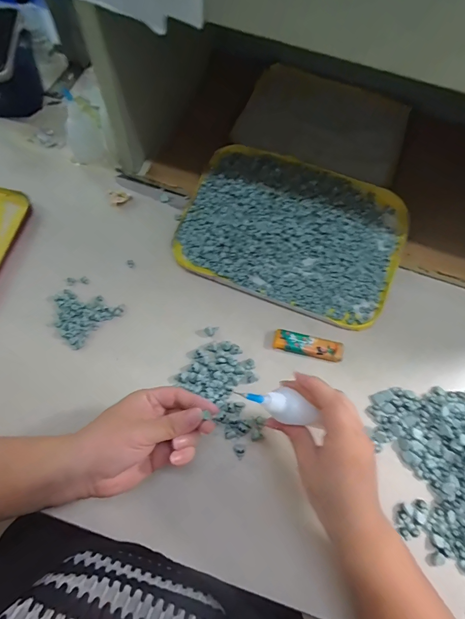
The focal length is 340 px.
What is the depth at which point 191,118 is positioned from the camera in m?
0.497

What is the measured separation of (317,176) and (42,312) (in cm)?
39.2

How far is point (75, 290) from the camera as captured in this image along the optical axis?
412 millimetres

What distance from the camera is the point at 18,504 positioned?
0.275m

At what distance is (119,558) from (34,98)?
2.367ft

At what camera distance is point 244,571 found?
1.015ft

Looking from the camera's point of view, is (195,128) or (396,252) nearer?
(396,252)

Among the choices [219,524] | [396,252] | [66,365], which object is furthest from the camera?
[396,252]

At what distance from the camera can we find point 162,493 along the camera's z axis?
336 mm

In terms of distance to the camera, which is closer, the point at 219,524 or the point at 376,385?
the point at 219,524

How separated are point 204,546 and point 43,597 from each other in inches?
5.30

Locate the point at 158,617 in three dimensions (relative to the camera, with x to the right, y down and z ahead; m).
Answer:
(-0.056, 0.232, 0.254)

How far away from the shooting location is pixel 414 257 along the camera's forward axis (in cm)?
46.1

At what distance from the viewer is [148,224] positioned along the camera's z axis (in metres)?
0.475

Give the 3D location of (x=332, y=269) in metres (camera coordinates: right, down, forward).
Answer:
(0.126, -0.051, 0.429)

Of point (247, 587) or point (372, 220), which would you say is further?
point (372, 220)

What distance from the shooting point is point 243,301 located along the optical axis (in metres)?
0.417

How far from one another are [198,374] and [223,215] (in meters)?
0.206

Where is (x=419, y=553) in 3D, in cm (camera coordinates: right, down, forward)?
(18.0, 23.6, 32.7)

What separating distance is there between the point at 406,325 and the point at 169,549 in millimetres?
364

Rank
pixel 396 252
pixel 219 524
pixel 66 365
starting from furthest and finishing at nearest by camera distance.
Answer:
pixel 396 252 > pixel 66 365 > pixel 219 524

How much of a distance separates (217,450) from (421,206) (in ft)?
1.414

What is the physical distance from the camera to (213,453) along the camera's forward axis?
1.149 ft
